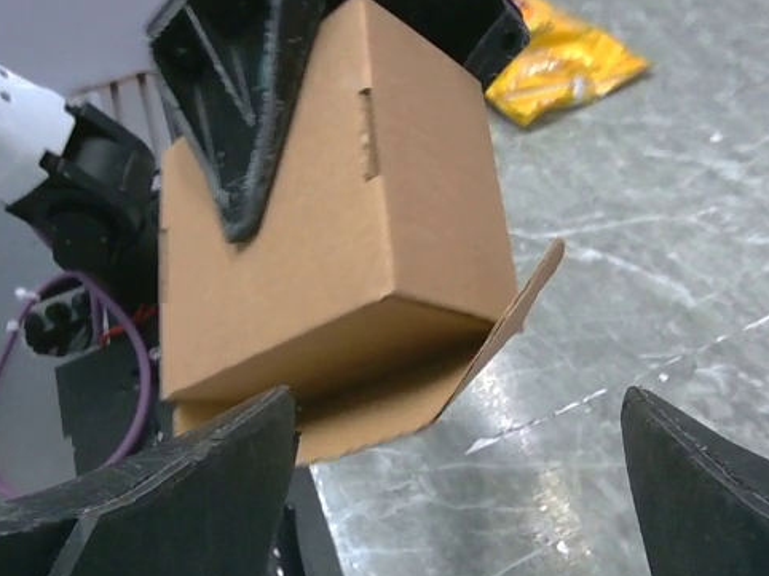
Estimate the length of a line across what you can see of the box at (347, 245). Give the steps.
Actual span ≈ 14.4 cm
Endpoints: (167, 396), (488, 129)
Apparent span = √((488 - 167)² + (396 - 129)²) = 418 px
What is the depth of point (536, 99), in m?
0.586
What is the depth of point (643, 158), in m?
0.568
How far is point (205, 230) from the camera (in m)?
0.216
